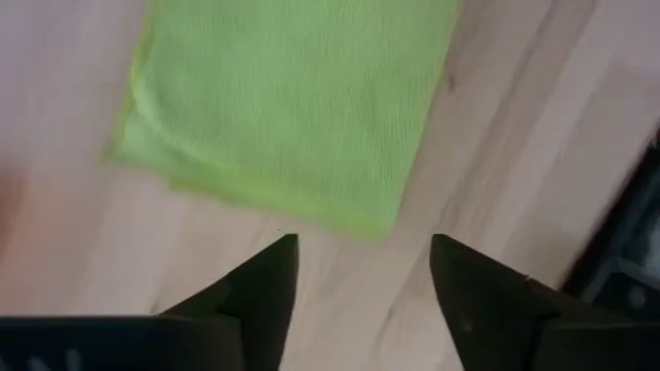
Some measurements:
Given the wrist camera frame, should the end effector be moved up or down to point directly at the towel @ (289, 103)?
Up.
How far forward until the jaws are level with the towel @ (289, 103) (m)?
0.099 meters forward.
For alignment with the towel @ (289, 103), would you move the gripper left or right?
That's left.
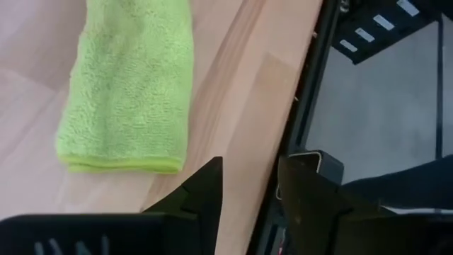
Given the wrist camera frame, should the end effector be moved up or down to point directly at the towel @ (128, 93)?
Up.
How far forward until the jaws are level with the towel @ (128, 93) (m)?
0.070 meters forward.
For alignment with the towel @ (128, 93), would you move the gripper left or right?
That's left.
